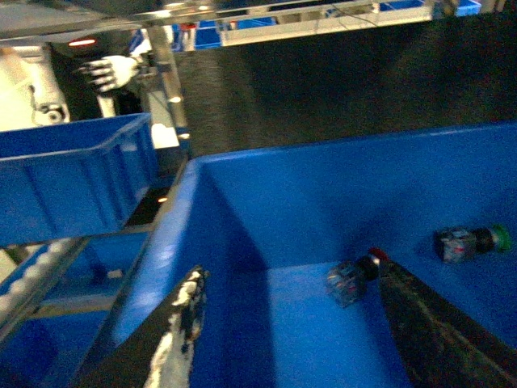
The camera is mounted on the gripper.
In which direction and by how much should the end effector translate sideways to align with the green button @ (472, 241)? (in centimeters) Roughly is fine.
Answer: Right: 25 cm.
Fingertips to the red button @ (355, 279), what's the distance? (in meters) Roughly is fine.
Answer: 0.29 m.
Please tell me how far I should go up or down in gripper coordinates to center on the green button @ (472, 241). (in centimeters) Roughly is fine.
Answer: Down: 17 cm.
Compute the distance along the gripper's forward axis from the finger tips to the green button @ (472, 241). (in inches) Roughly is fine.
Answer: 9 in.
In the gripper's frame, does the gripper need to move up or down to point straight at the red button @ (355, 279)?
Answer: Down.
